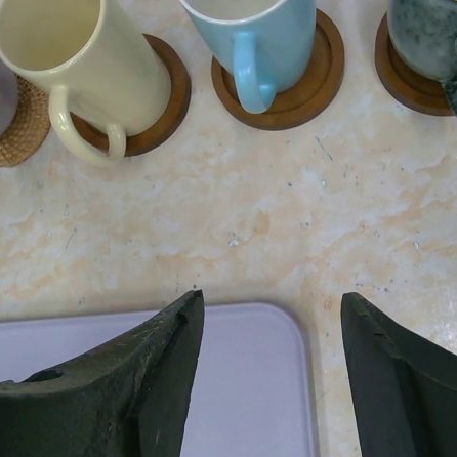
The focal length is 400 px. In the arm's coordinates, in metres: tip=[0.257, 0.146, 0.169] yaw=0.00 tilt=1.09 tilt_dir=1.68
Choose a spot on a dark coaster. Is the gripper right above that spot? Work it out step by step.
Dark coaster: at (295, 107)
Spot straight below the gripper: (315, 318)
Error right in the picture ~ -0.011 m
Error up in the picture ~ 0.162 m
Picture right, in the arm's axes = (cos(yaw), sin(yaw)) = (cos(0.00), sin(0.00)) = (1.000, 0.000)
Picture up, in the arm's axes = (-sin(yaw), cos(yaw)) = (0.000, 1.000)
Move = error right * picture right + error up * picture up = -0.011 * (1.000, 0.000) + 0.162 * (0.000, 1.000) = (-0.011, 0.162) m
Goal = tip + move = (0.257, 0.146) + (-0.011, 0.162) = (0.246, 0.308) m
Length of the move = sqrt((-0.011)**2 + 0.162**2) = 0.162 m
Lined up (within 0.02 m)? 0.162 >= 0.02, so no
